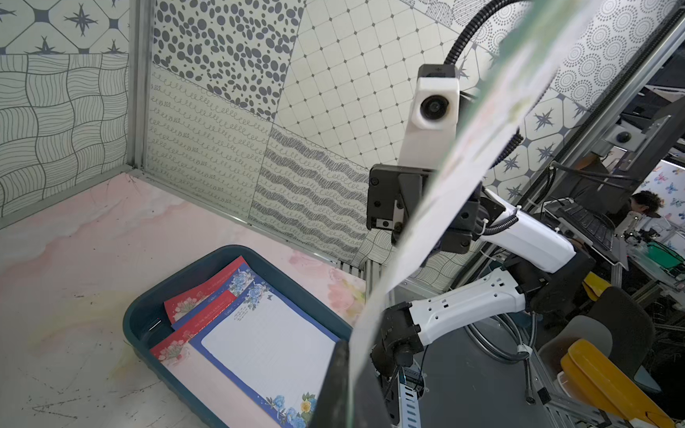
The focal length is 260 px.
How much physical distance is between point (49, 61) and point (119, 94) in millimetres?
162

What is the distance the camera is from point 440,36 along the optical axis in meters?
0.538

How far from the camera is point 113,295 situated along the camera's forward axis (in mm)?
476

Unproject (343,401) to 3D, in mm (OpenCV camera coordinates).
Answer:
(0, 45, 69)

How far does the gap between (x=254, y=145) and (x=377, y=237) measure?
1.389 feet

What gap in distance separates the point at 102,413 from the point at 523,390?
2.810ft

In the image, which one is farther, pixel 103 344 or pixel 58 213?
pixel 58 213

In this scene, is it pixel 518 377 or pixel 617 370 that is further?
pixel 617 370

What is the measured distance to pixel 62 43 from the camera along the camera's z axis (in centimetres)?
48.5

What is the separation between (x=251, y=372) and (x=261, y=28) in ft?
2.124

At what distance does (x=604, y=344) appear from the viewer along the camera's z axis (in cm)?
112.5

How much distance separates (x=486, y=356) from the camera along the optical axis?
71.8cm

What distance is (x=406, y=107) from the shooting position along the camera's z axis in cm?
61.2

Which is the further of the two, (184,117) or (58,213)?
(184,117)

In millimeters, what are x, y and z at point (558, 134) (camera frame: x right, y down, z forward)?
(510, -178, 605)

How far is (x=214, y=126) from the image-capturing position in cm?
70.4

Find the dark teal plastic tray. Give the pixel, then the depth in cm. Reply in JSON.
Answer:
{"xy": [141, 323], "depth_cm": 43.2}

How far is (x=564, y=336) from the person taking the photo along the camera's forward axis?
1.107 metres
